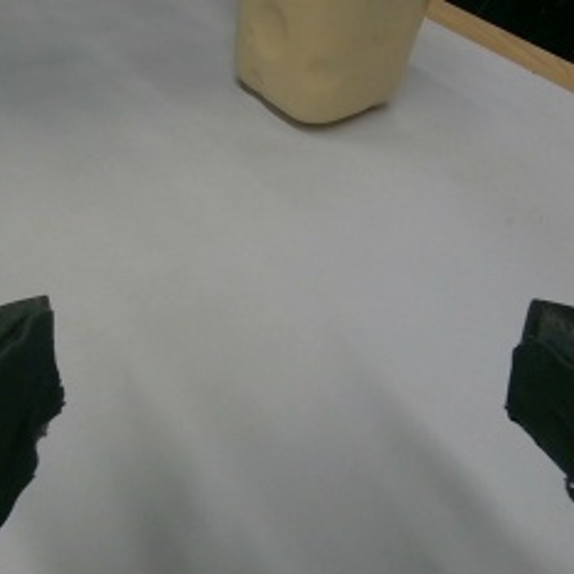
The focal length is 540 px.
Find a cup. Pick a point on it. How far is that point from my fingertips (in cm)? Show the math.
Where the fingertips would meet: pixel (270, 326), depth ≈ 11.2 cm
Cup: pixel (328, 50), depth ≈ 26.8 cm
Ahead = object depth - fingertip depth = 26.8 - 11.2 = 15.6 cm
Right of the fingertips ≈ 4.2 cm
Down from the fingertips ≈ -12.9 cm
Total distance = sqrt(ahead^2 + right^2 + down^2) = sqrt(15.6^2 + 4.2^2 + (-12.9)^2) = 20.7 cm
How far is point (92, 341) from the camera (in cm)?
20.1
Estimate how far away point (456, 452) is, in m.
0.183
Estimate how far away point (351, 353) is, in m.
0.207
